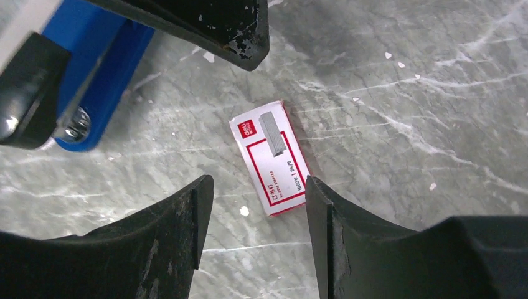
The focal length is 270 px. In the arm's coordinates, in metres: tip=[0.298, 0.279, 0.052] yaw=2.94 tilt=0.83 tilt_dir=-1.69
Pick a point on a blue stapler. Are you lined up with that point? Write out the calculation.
Blue stapler: at (74, 42)
Where the gripper would land if lowered vertically: (264, 175)
Gap right in the picture ≈ -0.103 m
Gap up in the picture ≈ 0.077 m
Picture right, in the arm's axes = (cos(yaw), sin(yaw)) = (cos(2.94), sin(2.94)) = (-0.980, 0.200)
Picture up, in the arm's axes = (-sin(yaw), cos(yaw)) = (-0.200, -0.980)
Move = gap right * picture right + gap up * picture up = -0.103 * (-0.980, 0.200) + 0.077 * (-0.200, -0.980) = (0.086, -0.096) m
Goal = tip + move = (0.298, 0.279) + (0.086, -0.096) = (0.384, 0.183) m
Length of the move = sqrt(0.086^2 + (-0.096)^2) = 0.129 m
Lined up (within 0.02 m)? 0.129 >= 0.02, so no
